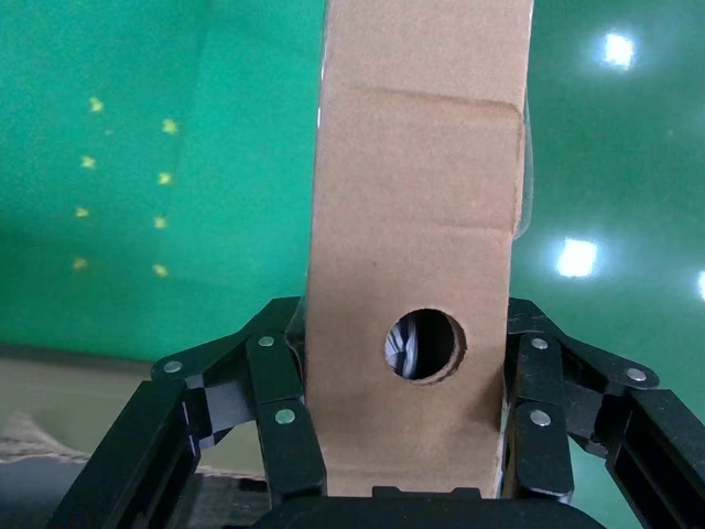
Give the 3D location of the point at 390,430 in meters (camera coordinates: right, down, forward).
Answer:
(0.009, 0.041, 0.117)

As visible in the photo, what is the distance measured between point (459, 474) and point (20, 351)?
1.629 ft

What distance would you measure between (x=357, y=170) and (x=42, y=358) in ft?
1.547

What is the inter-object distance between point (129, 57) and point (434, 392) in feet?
1.658

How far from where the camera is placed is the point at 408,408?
0.385 ft

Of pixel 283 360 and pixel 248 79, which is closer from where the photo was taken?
pixel 283 360

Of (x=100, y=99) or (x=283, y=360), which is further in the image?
(x=100, y=99)

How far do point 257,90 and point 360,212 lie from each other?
459 millimetres

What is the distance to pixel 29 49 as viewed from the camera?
1.542 ft

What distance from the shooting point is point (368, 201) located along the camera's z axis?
11.3 centimetres

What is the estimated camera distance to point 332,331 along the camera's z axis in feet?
0.379

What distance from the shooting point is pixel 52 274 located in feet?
1.580

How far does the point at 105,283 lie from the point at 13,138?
0.160 metres

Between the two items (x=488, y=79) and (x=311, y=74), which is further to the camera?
(x=311, y=74)

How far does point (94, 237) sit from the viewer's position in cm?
49.0

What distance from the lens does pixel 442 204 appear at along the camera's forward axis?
0.114 metres

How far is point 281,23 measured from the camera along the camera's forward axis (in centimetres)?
53.3

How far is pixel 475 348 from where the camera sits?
0.117 metres

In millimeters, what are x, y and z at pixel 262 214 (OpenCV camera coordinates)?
(-98, -55, 533)

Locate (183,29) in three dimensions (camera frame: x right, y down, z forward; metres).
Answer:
(-0.173, -0.242, 0.502)

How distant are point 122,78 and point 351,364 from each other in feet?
1.596
